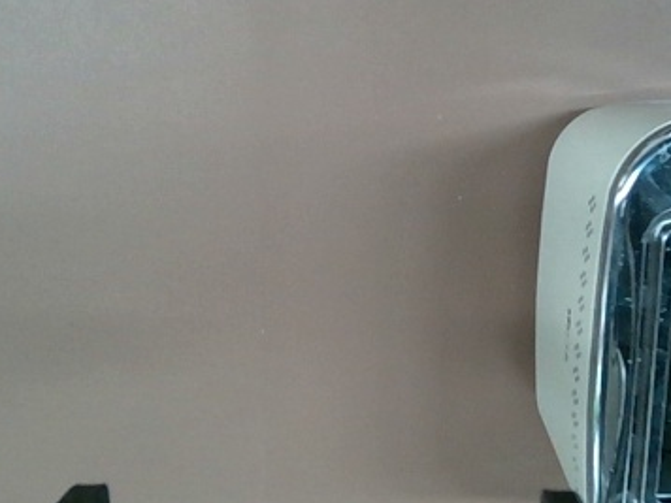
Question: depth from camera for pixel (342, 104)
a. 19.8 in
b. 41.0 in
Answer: a

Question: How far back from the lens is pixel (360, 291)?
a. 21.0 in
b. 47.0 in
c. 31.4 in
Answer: a

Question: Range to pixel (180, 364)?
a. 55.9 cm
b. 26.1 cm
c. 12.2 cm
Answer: a

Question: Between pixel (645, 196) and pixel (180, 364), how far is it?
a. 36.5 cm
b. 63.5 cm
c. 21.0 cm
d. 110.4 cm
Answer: a

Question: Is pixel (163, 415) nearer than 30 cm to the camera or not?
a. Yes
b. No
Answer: b

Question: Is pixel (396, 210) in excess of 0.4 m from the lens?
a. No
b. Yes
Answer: b

